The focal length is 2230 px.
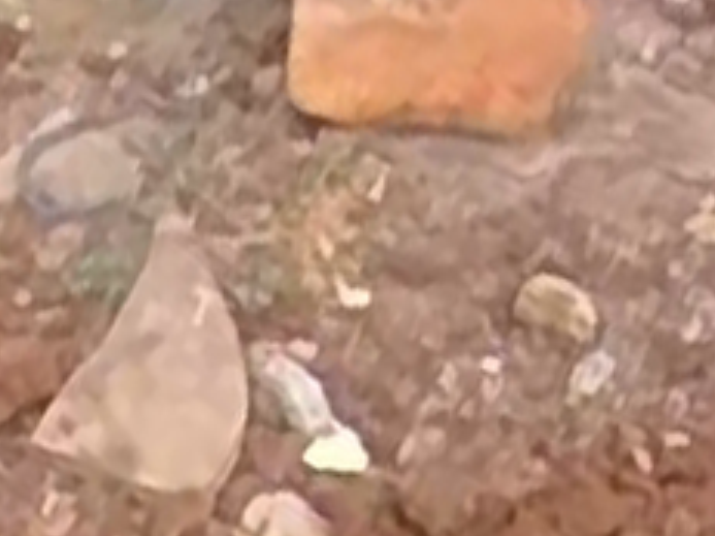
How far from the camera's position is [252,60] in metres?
0.548

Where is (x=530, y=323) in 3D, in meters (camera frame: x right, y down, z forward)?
(0.037, 0.012, 0.474)

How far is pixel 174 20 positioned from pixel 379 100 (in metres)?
0.070

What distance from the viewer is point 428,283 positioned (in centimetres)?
49.0

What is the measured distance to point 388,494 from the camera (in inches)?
17.17

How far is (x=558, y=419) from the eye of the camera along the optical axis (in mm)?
461

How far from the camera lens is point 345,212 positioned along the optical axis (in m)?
0.501

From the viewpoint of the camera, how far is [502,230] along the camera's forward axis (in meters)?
0.509

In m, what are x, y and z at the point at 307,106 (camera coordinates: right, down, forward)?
(-0.012, -0.037, 0.520)

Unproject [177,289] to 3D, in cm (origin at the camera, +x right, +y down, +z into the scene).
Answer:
(-3.7, 0.4, 45.7)

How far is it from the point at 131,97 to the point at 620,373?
145 millimetres

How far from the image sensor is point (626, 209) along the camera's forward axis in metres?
0.509

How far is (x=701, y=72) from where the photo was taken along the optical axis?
0.547m

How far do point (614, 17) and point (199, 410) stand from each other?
0.187m

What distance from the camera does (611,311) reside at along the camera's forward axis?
0.484m
